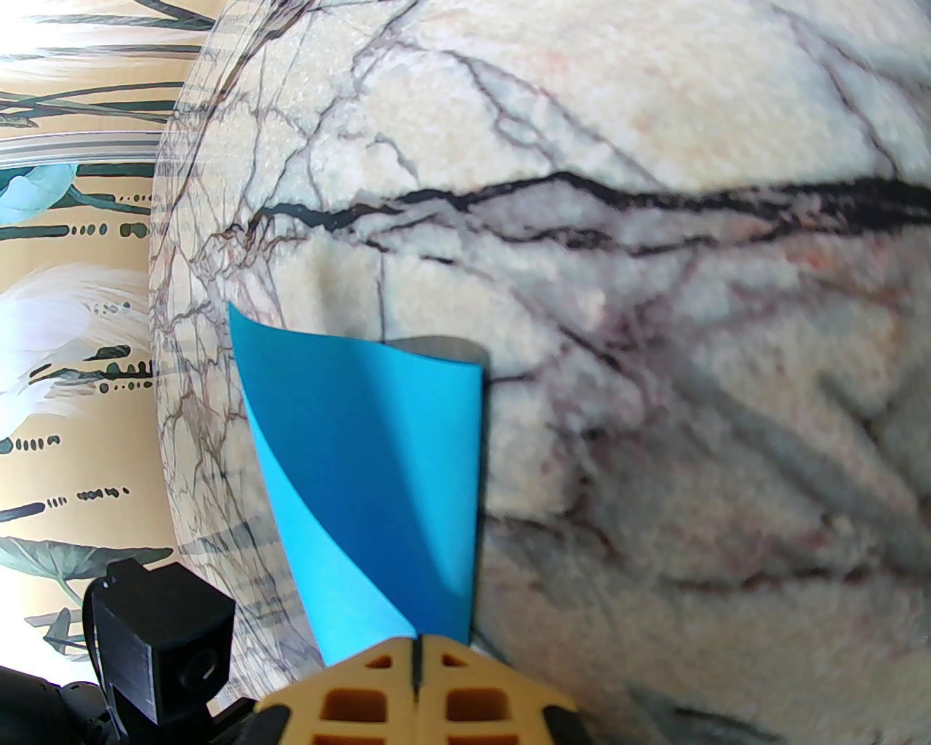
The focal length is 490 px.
What direction, left or right, puts the gripper in line with the paper seen at <364, 452>?
Answer:
left
How far forward along the tool axis does the paper seen at <364, 452> sit relative to the gripper's fingertips in m? A rough figure will do.
Answer:
approx. 0.03 m
you need to point at the paper seen at <364, 452> - up or down in your camera picture?
Answer:
up
